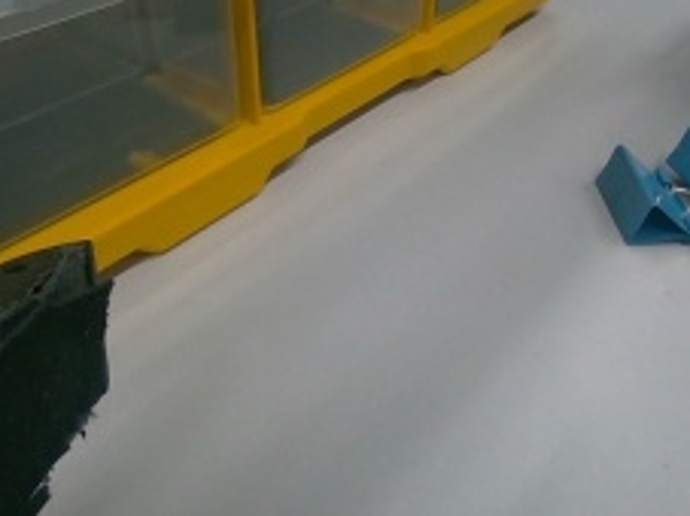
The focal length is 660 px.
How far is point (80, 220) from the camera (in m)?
0.217
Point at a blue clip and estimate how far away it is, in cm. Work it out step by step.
Pixel: (652, 217)
Edge pixels: (607, 164), (671, 241)
Size in the image = √((671 − 607)² + (241 − 164)²) = 100 px
Actual size ≈ 4.0 cm
Depth = focal length × actual size ÷ size in the image = 660 × 4.0 ÷ 100 = 26.4 cm
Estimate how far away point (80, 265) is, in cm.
8.6
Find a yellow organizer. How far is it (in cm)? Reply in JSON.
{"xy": [13, 89], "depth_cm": 18.2}
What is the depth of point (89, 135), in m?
0.210
